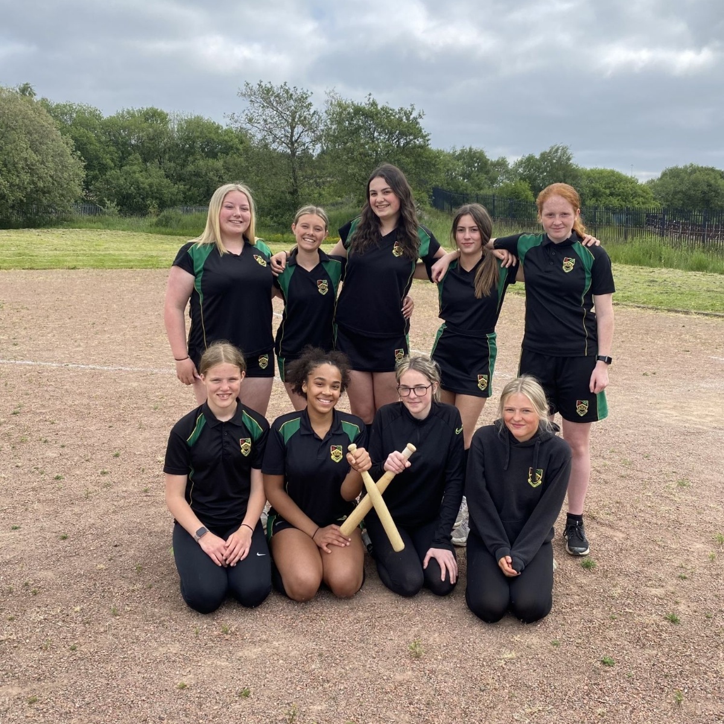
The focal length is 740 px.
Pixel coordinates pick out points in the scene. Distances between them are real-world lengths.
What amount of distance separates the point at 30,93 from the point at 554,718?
8161 centimetres

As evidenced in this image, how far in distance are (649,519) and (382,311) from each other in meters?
2.20

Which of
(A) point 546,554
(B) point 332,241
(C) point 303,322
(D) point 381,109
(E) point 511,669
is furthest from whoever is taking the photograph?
(D) point 381,109

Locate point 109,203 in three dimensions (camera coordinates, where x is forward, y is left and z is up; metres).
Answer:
(56.75, 19.45, 12.20)

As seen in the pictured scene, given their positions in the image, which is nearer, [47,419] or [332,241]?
[47,419]

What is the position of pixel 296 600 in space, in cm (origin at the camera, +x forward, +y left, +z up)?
(368, 33, -119)

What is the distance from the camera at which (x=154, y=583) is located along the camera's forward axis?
12.6ft

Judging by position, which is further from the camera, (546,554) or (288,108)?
(288,108)

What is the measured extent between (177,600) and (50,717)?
0.95m

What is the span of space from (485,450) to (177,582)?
1753 mm

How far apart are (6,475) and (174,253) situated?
19935 millimetres

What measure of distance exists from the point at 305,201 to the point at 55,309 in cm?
2598

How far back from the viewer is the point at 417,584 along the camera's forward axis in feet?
12.2

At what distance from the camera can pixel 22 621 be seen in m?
3.42

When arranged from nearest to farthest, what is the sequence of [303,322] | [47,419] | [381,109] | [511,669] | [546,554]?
[511,669]
[546,554]
[303,322]
[47,419]
[381,109]

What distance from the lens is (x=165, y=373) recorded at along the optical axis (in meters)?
8.67

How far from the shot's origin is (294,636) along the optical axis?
3340 mm

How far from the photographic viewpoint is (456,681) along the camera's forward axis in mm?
3006

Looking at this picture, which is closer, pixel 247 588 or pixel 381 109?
pixel 247 588

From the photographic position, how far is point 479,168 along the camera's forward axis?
7825cm

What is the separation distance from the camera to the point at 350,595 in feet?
12.2

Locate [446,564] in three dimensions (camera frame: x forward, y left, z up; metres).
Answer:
(3.75, -0.43, -1.03)

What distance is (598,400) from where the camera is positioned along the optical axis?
418cm
